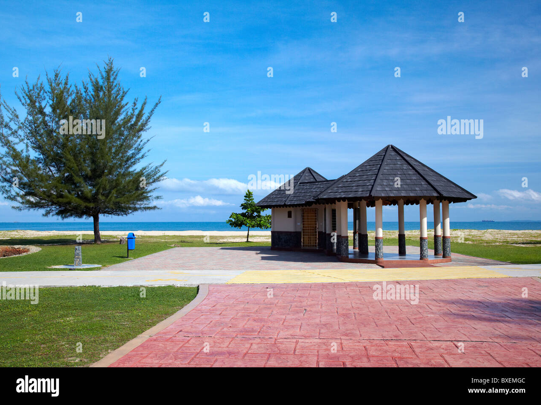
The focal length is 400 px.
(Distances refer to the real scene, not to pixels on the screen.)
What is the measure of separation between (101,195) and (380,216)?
2317 cm

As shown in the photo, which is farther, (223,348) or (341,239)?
(341,239)

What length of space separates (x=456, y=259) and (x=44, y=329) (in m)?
18.1

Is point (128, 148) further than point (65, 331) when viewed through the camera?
Yes

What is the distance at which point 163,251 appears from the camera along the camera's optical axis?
26458 mm

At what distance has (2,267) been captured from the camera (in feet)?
55.3

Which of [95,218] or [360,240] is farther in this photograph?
[95,218]

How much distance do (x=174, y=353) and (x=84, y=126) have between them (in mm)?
30406

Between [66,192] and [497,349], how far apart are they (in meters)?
31.7

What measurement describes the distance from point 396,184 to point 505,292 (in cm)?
729

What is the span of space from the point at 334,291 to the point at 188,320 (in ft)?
15.3

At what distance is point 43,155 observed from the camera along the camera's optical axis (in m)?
32.0

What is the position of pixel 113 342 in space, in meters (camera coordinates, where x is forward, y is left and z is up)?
(6.33, 2.48, -2.23)

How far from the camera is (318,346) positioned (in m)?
6.17

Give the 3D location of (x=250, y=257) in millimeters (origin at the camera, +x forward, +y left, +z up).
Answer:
(21797, 1083, -3000)

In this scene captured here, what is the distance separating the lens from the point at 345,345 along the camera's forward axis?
20.4 ft

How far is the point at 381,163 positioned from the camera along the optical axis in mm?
18575

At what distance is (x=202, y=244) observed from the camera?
115 feet

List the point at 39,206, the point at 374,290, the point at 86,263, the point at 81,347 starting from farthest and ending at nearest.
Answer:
the point at 39,206, the point at 86,263, the point at 374,290, the point at 81,347

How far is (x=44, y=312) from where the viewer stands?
8.61m

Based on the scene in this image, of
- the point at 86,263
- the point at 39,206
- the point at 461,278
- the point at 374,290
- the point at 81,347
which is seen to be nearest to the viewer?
the point at 81,347

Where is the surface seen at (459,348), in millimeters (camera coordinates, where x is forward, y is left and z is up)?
(6009, -2848, -2200)

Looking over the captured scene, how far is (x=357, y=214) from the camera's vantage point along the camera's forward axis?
2411 cm
